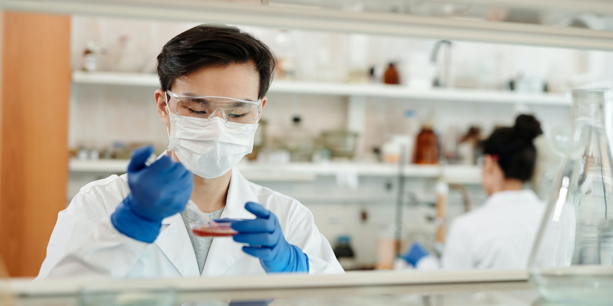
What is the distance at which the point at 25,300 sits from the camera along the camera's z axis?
47cm

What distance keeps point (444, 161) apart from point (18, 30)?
100 inches

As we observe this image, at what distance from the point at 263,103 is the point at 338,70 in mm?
1873

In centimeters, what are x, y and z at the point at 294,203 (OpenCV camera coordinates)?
(-3, 13, 107)

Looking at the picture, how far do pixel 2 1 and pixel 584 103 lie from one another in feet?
2.26

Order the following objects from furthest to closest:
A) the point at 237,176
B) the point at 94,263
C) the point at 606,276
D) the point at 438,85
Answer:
1. the point at 438,85
2. the point at 237,176
3. the point at 94,263
4. the point at 606,276

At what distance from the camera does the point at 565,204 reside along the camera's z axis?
58cm

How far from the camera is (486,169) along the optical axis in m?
2.12

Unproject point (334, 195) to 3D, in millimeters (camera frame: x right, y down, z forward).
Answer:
(188, 284, 2855)

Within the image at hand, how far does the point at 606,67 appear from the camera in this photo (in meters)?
3.19

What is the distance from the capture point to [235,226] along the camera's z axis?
74 cm

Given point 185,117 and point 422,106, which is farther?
point 422,106

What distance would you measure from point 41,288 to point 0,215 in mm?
1813

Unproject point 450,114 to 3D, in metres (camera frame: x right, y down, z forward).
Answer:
(1.02, -0.28, 3.01)

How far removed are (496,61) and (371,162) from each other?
1178mm

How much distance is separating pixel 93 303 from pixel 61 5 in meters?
0.30

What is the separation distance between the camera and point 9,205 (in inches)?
78.8

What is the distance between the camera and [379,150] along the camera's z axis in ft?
9.41

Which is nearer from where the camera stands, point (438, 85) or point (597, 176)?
point (597, 176)

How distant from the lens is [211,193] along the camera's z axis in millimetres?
1076

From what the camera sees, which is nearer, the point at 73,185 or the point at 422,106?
the point at 73,185

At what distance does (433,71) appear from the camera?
2709 millimetres

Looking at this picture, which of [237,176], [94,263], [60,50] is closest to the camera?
[94,263]
